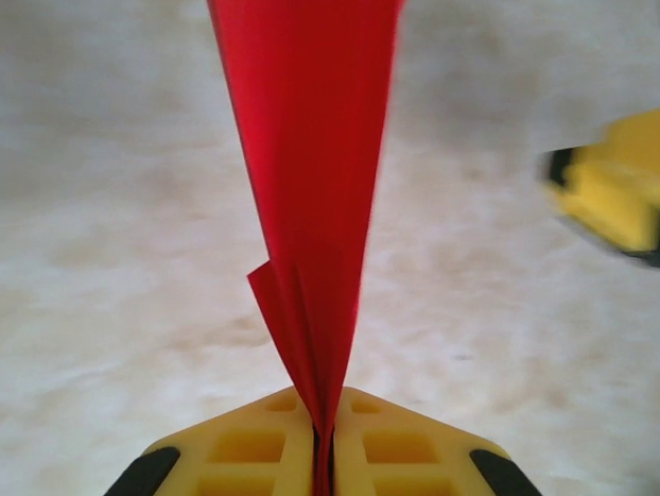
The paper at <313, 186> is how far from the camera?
Seen from the camera, the paper at <313, 186> lies at a depth of 6.7 centimetres.

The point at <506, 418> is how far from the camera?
Seen from the camera, the point at <506, 418> lies at a depth of 34.3 centimetres.

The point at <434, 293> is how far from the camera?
Seen from the camera, the point at <434, 293> lies at a depth of 32.3 centimetres.

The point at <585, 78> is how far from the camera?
Seen from the camera, the point at <585, 78> lies at a depth of 44.5 centimetres.

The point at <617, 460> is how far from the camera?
Seen from the camera, the point at <617, 460> lies at a depth of 40.1 centimetres.

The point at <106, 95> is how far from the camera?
Seen from the camera, the point at <106, 95> lies at a depth of 23.4 centimetres.

